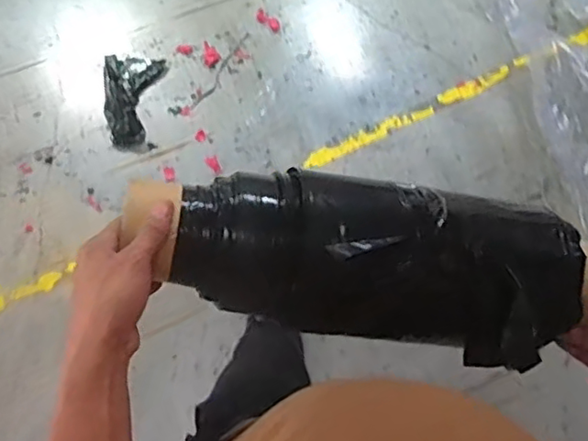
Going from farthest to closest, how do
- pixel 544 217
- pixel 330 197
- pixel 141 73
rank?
pixel 141 73, pixel 544 217, pixel 330 197

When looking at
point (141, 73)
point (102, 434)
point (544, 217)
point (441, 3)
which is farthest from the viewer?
point (441, 3)

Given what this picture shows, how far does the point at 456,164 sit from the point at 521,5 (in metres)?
0.561

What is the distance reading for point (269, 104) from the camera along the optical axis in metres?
1.801

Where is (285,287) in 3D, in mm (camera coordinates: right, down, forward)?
(-8, 62, 573)

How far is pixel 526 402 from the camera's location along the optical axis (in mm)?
1619

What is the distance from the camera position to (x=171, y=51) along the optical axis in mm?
1792

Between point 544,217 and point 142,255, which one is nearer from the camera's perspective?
point 142,255

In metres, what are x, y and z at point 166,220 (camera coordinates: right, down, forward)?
(-0.110, 0.000, 0.531)

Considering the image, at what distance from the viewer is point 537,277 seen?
617 millimetres

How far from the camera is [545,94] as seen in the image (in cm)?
186.0

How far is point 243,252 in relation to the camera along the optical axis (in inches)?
22.29

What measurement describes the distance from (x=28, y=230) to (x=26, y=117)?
0.330 m

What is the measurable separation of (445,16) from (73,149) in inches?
46.78

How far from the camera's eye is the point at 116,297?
485 mm

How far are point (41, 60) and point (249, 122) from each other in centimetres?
64.0

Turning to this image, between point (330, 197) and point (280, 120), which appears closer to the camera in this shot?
point (330, 197)

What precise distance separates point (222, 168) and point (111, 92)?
15.09 inches

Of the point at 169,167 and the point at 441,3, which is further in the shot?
the point at 441,3

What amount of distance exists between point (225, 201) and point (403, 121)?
4.430ft

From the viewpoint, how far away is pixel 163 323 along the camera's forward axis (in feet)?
5.239

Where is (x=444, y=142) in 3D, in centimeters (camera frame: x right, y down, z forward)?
(43.9, -22.9, 183.8)

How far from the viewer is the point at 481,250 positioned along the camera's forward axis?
23.41 inches
